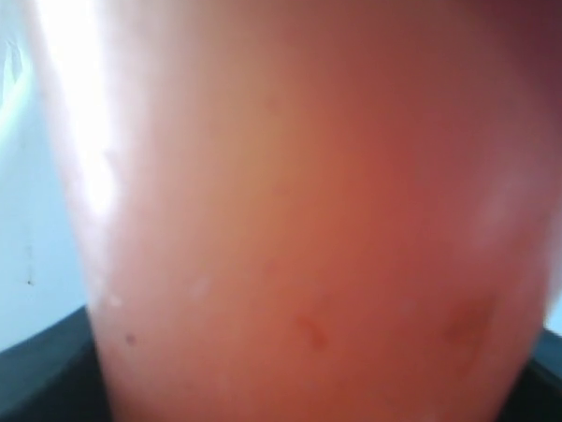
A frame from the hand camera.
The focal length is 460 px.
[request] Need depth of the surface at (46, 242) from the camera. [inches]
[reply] 13
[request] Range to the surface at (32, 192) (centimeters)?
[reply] 33
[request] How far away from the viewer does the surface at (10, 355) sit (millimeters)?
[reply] 76
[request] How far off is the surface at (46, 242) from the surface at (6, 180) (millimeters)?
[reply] 53
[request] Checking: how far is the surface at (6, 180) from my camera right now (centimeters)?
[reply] 33
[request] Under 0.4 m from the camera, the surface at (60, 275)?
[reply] yes
